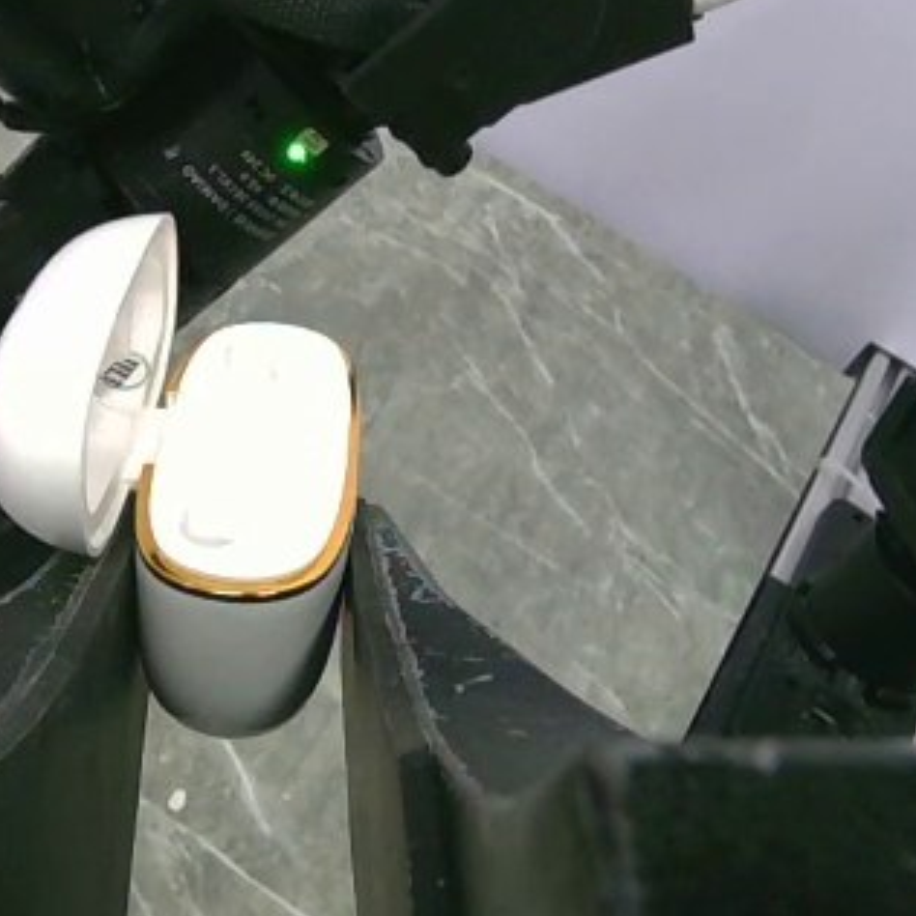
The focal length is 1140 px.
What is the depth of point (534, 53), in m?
0.230
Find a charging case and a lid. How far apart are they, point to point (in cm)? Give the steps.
Charging case: at (236, 453), depth ≈ 12.6 cm
Lid: at (76, 375), depth ≈ 11.3 cm
Gap across the image ≈ 1.7 cm
Depth gap = 12.6 − 11.3 = 1.3 cm
Distance = √(gap across the image² + depth gap²) = √(1.7² + 1.3²) = 2.1 cm
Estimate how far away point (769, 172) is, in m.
0.727
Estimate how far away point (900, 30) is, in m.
0.652
